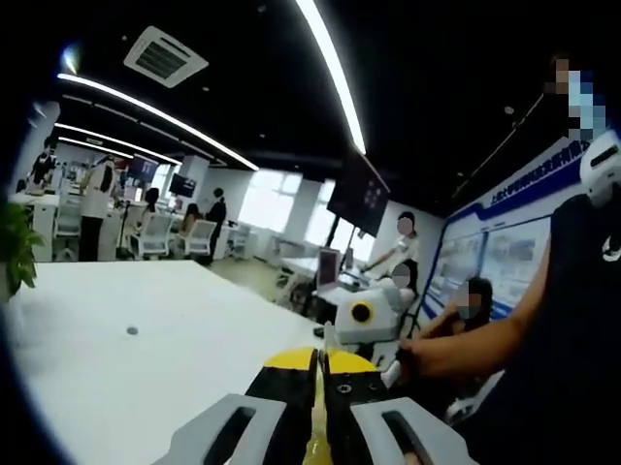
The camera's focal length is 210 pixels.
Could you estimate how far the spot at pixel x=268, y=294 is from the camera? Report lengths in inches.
118.4 in, roughly.
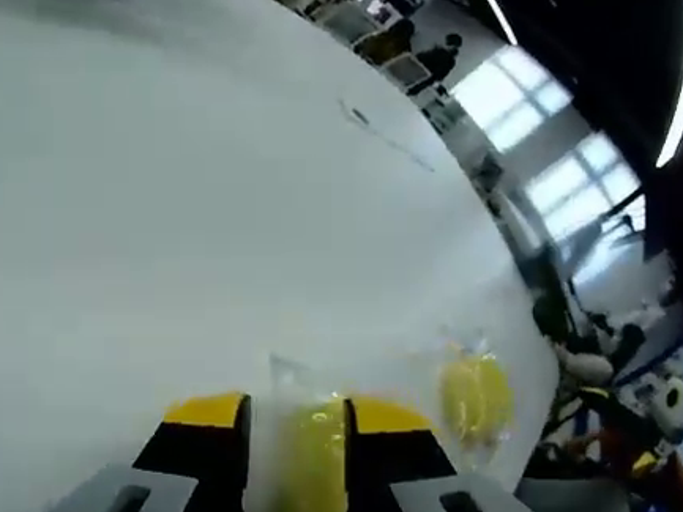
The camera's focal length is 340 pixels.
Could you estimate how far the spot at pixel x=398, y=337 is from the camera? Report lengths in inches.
10.6 in, roughly.
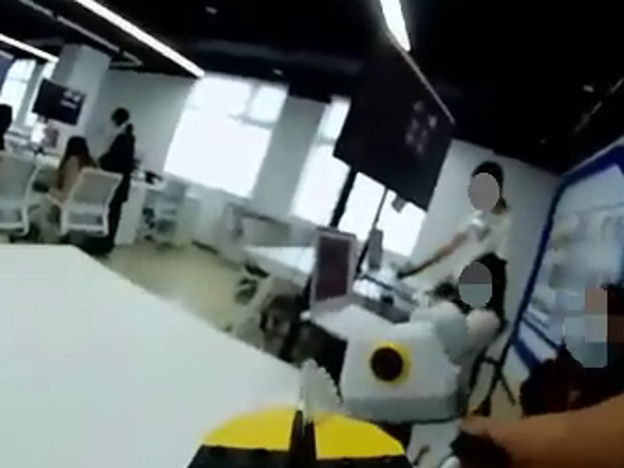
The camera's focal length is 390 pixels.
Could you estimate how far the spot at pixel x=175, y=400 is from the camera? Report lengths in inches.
24.2 in, roughly.
